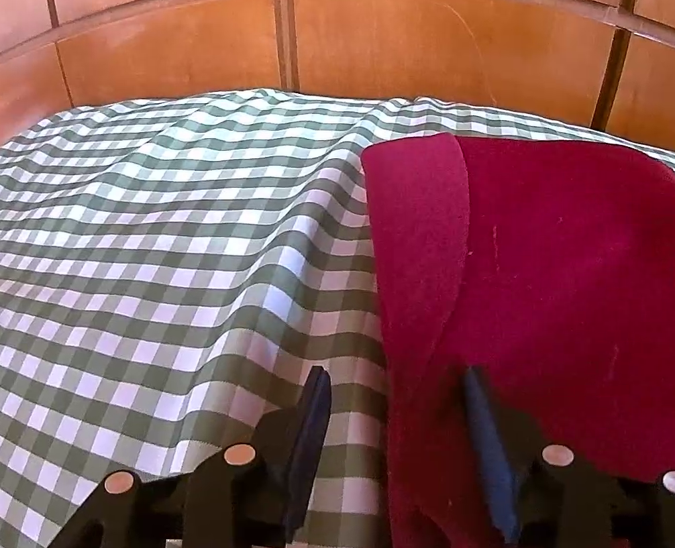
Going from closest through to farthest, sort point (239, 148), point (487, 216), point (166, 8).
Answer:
point (487, 216) → point (239, 148) → point (166, 8)

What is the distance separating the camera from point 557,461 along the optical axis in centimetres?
6.8

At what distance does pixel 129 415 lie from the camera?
0.602 ft

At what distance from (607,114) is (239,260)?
461 millimetres

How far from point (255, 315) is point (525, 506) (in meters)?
0.155

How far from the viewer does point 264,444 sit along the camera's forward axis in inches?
3.47

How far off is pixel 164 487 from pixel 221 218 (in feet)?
0.773

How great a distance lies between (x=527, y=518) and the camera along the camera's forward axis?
6.0cm

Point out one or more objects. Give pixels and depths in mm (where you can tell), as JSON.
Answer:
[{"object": "dark red garment", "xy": [581, 298]}, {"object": "green-and-white checked cloth", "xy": [123, 265], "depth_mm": 266}]

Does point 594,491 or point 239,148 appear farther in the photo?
point 239,148

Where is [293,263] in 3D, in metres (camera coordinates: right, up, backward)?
(-0.024, 0.006, -0.227)

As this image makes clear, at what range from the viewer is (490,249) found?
156mm

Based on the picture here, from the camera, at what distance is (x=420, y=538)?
0.096 metres

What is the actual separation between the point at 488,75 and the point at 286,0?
0.828ft

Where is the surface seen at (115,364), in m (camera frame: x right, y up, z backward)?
(-0.128, -0.050, -0.207)

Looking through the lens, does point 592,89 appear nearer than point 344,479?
No

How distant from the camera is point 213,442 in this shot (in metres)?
0.153

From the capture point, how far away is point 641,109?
383 millimetres
